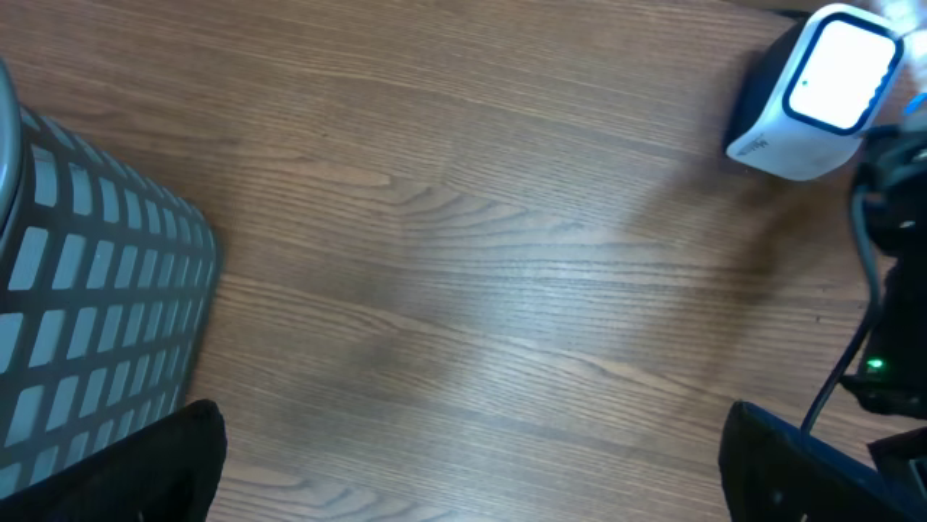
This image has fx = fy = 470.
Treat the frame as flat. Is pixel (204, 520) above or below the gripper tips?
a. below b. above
a
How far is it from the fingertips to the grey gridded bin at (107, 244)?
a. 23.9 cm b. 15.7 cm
a
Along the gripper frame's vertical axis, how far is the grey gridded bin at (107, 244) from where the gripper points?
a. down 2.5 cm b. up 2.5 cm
a
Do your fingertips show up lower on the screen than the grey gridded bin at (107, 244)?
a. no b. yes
b
